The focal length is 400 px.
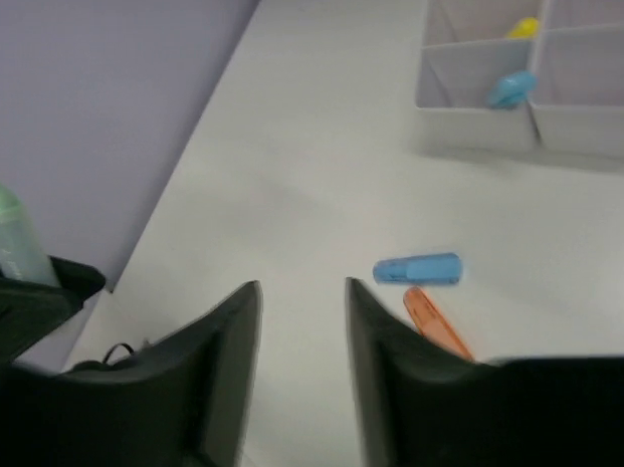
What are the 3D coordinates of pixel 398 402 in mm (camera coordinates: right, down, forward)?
(16, 31, 72)

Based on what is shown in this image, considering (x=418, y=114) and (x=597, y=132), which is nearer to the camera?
(x=597, y=132)

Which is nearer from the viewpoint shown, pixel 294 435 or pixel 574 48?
pixel 574 48

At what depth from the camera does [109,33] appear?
584mm

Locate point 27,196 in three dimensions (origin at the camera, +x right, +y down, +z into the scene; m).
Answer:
(-0.419, -0.055, 0.583)

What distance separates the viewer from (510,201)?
34.6 centimetres

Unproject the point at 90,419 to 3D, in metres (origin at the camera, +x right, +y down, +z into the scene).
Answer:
(-0.027, 0.023, 0.049)

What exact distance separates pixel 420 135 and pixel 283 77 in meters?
0.27

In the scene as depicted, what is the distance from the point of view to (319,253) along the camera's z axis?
45.2 cm

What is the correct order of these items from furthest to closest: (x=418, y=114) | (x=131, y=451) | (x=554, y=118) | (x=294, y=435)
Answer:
(x=418, y=114), (x=294, y=435), (x=554, y=118), (x=131, y=451)

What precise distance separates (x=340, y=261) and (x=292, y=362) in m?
0.12

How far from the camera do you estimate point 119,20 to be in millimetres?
587

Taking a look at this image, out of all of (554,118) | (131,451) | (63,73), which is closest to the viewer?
(131,451)

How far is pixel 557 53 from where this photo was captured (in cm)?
28.7

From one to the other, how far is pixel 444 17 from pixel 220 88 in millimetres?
448

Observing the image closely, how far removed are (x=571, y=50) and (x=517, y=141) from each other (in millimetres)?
77

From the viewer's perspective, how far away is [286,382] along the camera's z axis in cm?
42.3

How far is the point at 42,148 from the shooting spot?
57.6cm

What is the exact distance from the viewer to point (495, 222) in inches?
13.69

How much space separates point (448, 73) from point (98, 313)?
2.187 ft

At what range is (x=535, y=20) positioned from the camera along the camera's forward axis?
0.28 meters

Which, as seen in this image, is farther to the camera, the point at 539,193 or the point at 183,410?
the point at 539,193

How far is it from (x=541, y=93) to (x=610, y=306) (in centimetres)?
16.5
